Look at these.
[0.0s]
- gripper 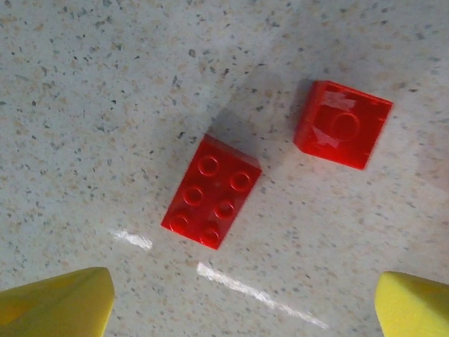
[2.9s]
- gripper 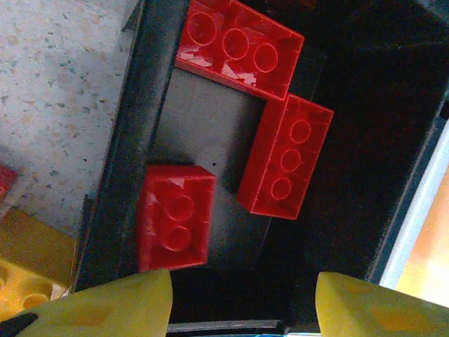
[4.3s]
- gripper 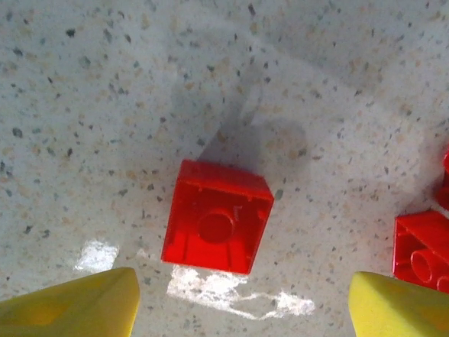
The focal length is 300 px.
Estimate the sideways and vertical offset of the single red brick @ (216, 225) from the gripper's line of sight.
Shift 0.9 centimeters left and 1.3 centimeters up.
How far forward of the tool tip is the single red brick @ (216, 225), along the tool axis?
1.4 centimeters or so.
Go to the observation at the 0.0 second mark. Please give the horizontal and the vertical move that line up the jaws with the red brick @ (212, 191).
Jog 1.4 centimeters left and 0.4 centimeters up.
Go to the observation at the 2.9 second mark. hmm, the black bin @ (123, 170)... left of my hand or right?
From what I can see, left.
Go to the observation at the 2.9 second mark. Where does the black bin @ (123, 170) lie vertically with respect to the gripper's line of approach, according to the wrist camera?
A correction of 4.1 centimeters up.
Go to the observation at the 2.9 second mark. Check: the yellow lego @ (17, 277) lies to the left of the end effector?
Yes
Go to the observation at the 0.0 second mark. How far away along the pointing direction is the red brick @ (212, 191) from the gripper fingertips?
Approx. 5.3 centimeters.
